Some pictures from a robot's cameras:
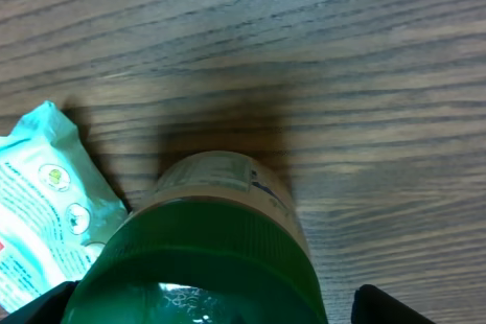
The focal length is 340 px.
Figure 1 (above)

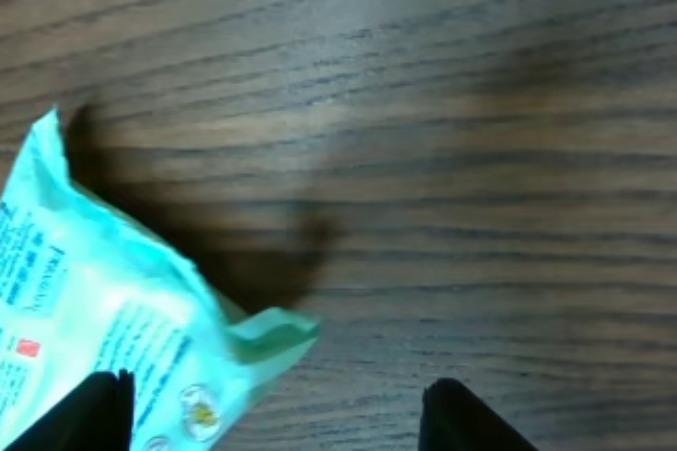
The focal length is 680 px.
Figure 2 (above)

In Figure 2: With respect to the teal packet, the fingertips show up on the right side of the frame.
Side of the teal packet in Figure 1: left.
